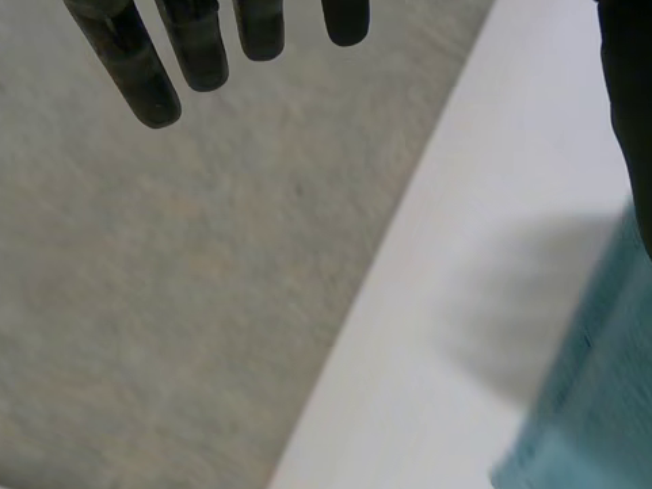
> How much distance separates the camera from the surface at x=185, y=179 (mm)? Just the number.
515
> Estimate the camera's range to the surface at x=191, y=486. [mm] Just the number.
531
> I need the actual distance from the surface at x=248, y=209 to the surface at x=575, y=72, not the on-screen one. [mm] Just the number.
322
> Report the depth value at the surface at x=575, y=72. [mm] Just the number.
302
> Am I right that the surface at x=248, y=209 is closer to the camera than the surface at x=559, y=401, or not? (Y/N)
N.
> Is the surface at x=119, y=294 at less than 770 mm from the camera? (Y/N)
Y.
